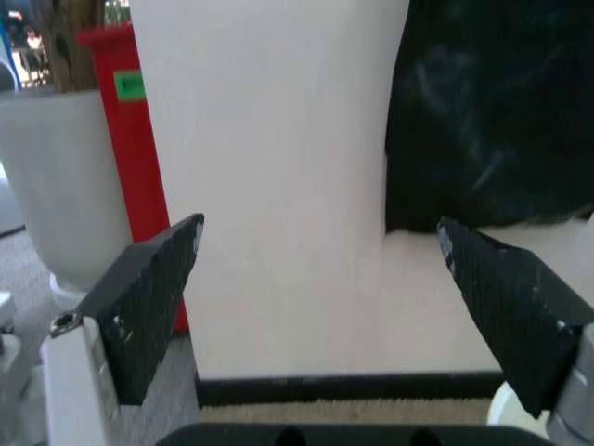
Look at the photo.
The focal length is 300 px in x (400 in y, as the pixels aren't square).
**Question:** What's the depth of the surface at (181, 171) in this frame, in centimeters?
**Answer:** 51.5cm

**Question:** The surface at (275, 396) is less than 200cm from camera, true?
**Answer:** yes

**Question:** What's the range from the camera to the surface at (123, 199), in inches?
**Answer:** 30.3in

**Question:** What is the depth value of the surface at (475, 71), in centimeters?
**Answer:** 40.9cm

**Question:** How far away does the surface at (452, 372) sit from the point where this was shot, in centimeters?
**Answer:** 62.2cm

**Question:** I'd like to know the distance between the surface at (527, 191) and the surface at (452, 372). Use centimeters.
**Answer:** 31.9cm

